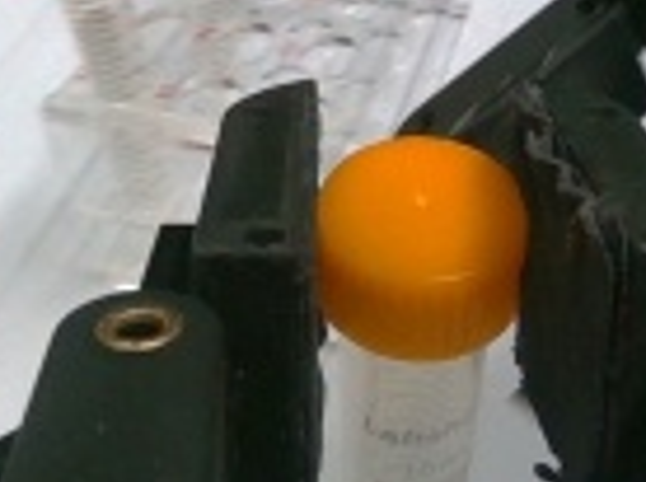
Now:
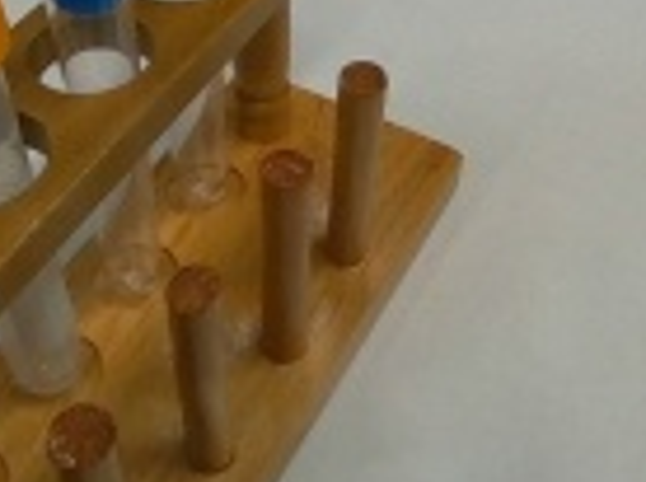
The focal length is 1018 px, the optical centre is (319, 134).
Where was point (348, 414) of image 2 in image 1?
out of view
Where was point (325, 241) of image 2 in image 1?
out of view
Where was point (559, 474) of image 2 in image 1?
out of view
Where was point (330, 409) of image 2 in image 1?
out of view
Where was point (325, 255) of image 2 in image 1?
out of view
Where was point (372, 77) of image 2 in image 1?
out of view
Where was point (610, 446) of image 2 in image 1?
out of view
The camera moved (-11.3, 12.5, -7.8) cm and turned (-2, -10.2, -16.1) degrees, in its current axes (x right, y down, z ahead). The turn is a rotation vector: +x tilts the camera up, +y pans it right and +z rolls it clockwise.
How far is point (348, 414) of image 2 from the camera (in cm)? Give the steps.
Match in image 1: out of view, so can't triangulate
Estimated depth: about 22.9 cm
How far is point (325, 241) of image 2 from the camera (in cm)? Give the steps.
Match in image 1: out of view, so can't triangulate
Estimated depth: about 24.3 cm
